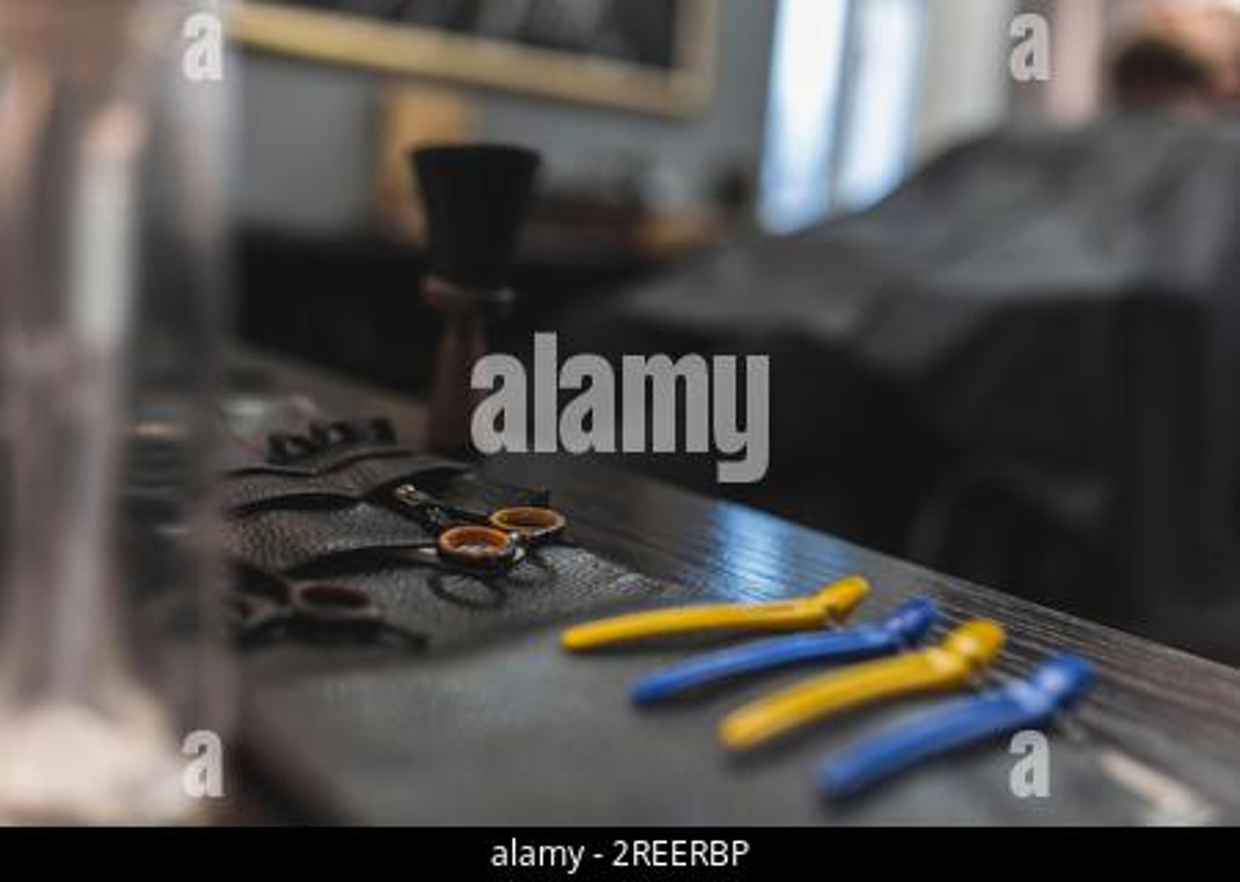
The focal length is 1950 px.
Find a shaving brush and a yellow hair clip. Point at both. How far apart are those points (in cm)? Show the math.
Shaving brush: pixel (469, 265), depth ≈ 95.3 cm
Yellow hair clip: pixel (726, 618), depth ≈ 68.7 cm
Difference across the image ≈ 18.5 cm
Depth difference = 95.3 − 68.7 = 26.6 cm
Straight-line distance = √(difference across the image² + depth difference²) = √(18.5² + 26.6²) = 32.4 cm
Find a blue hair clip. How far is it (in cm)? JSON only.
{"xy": [792, 651], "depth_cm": 65.7}
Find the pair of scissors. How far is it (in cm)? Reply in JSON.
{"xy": [310, 610], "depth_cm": 65.9}
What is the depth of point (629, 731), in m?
0.608
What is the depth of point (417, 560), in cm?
73.4
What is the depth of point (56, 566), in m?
0.582
